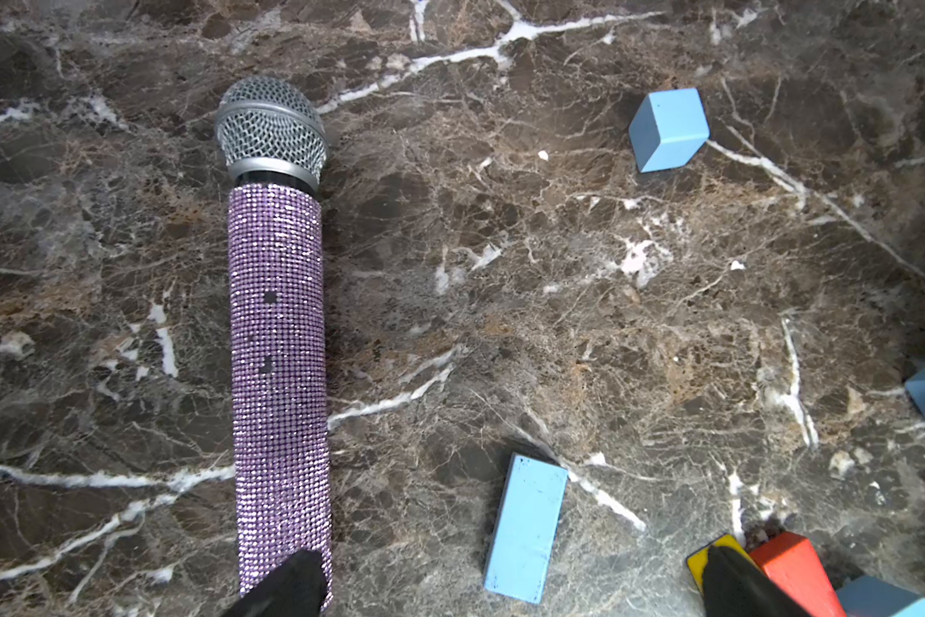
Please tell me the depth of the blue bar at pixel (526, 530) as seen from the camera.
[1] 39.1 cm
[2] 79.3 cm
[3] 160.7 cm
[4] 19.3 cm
[4] 19.3 cm
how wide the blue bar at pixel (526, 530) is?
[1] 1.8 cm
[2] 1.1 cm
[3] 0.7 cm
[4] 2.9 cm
[4] 2.9 cm
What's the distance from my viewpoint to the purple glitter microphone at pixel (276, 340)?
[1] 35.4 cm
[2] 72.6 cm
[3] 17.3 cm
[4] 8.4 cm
[3] 17.3 cm
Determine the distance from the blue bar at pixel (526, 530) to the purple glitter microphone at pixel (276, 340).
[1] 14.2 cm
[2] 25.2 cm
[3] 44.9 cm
[1] 14.2 cm
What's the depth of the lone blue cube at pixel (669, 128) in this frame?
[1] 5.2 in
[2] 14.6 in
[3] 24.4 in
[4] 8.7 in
[4] 8.7 in
